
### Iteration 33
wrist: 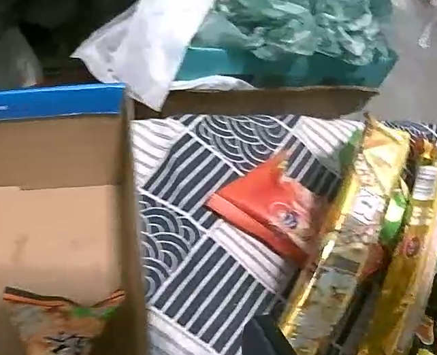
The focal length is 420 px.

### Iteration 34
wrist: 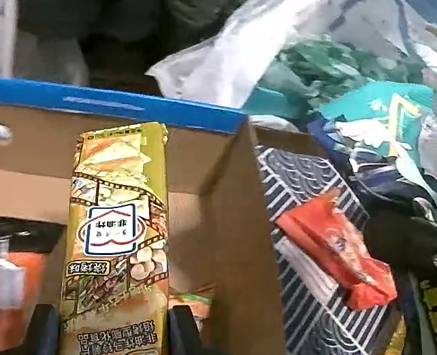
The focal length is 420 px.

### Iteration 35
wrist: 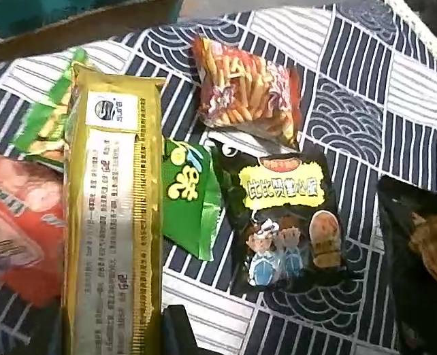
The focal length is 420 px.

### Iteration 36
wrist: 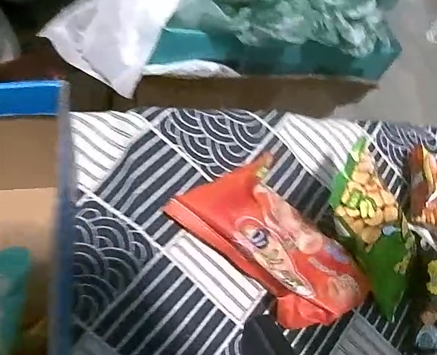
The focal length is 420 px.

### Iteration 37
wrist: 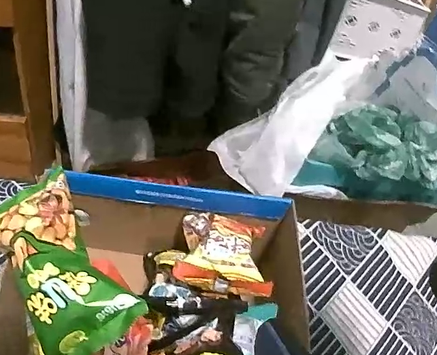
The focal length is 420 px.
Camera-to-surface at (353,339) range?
40.0 cm
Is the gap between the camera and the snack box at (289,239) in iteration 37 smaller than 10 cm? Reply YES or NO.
NO
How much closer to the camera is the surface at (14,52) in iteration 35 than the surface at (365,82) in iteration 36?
15.6 cm
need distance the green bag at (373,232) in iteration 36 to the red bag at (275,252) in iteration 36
7.6 cm
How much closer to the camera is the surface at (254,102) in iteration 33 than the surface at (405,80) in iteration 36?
54.5 cm
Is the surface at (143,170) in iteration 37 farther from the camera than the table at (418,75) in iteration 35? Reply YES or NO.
YES
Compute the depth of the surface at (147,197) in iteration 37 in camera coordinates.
35.8 cm
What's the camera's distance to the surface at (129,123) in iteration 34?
31.0 cm
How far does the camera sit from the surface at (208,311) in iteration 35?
24.0 cm
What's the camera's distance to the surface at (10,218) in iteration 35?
20.3 cm
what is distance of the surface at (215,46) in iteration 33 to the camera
45.9 cm
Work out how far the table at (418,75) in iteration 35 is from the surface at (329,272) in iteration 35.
24.4 cm
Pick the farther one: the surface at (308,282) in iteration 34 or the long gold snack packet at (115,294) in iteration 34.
the surface at (308,282) in iteration 34
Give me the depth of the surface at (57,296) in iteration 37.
22.7 cm
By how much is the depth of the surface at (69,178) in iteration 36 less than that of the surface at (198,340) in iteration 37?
6.9 cm
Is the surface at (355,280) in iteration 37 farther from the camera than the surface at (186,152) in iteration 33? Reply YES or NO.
YES
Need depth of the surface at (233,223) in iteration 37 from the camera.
35.0 cm
